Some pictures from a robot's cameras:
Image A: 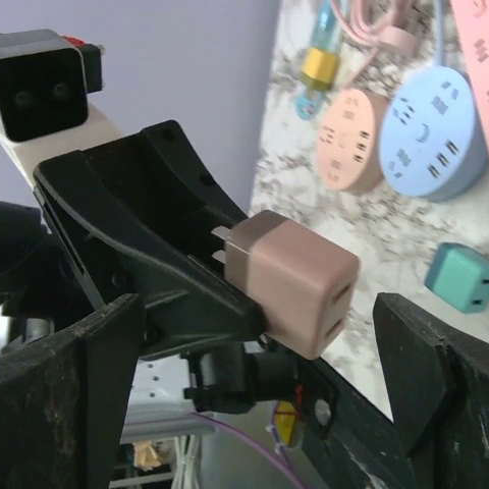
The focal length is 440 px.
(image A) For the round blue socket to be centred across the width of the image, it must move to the left.
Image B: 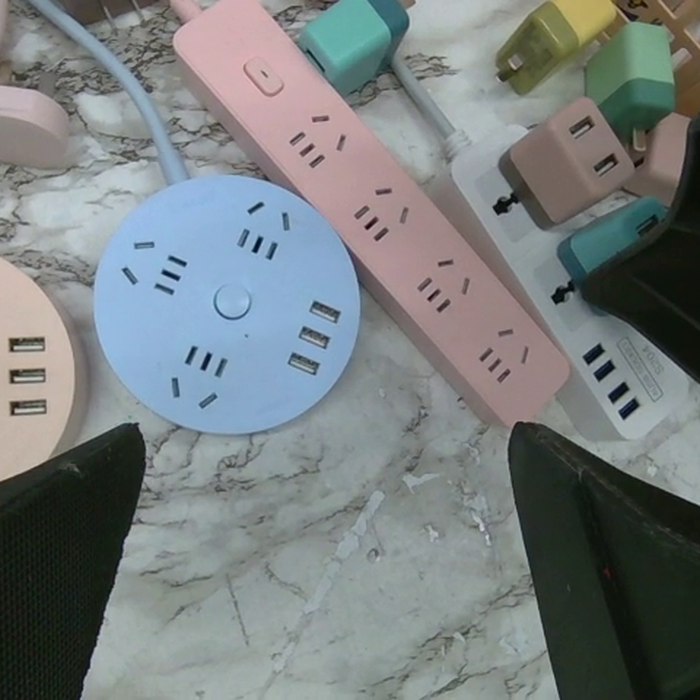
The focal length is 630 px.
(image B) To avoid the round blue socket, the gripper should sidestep right.
